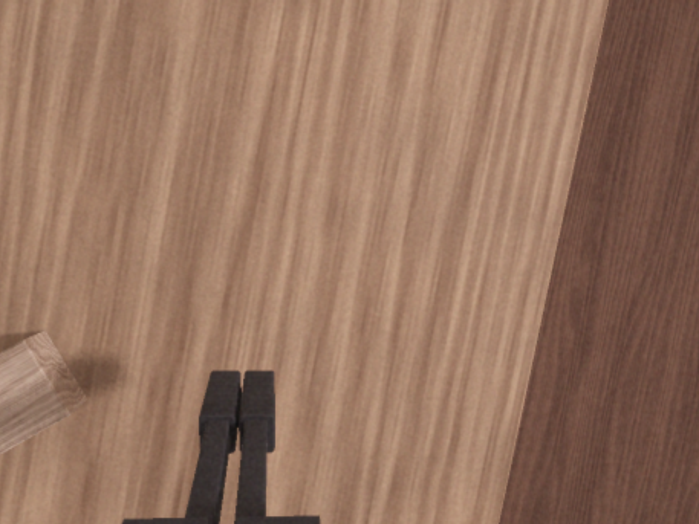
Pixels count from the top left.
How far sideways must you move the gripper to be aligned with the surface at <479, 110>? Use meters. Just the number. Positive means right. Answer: 0.104
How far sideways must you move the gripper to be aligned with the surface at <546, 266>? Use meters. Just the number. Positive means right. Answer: 0.137
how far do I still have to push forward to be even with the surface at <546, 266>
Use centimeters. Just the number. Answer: 6.9
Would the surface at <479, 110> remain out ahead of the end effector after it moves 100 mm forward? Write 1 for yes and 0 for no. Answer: 0
